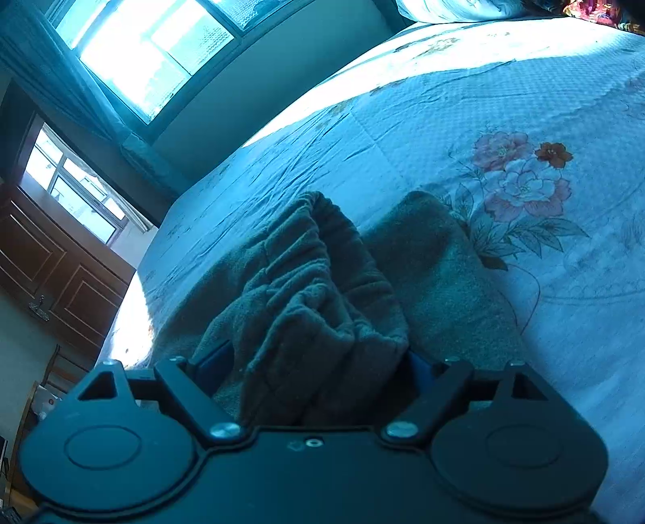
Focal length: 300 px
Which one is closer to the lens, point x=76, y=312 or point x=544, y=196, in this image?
Point x=544, y=196
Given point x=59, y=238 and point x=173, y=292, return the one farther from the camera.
Point x=59, y=238
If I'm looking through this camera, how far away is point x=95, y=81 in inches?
45.8 in
